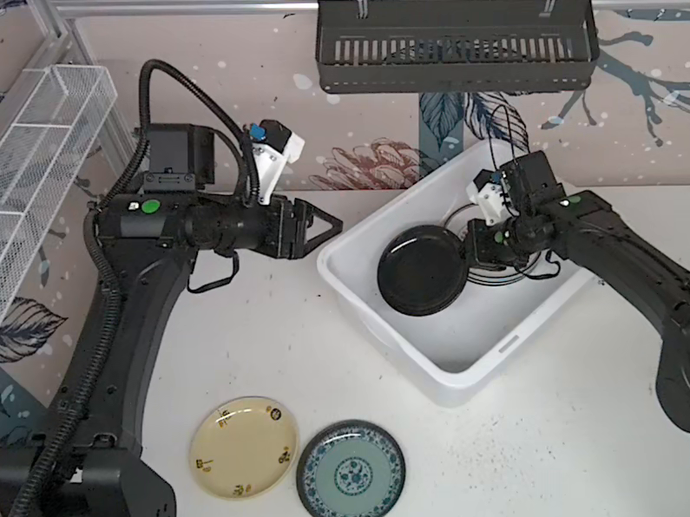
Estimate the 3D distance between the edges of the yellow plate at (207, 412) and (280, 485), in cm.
15.8
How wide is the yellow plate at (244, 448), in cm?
13.7
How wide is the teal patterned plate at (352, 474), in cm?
14.6
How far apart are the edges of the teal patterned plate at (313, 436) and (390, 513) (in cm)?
15.4
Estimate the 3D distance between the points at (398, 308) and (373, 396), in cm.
14.1
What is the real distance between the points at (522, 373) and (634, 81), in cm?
54.0
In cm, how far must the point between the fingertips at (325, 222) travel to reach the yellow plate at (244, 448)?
37.0
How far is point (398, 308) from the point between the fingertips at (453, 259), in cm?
11.4
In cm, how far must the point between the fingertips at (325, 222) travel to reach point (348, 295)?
16.6
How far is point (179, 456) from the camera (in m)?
0.906
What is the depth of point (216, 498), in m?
0.860
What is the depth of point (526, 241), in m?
0.764
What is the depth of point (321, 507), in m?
0.853
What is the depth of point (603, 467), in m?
0.898
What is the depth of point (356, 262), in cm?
99.9
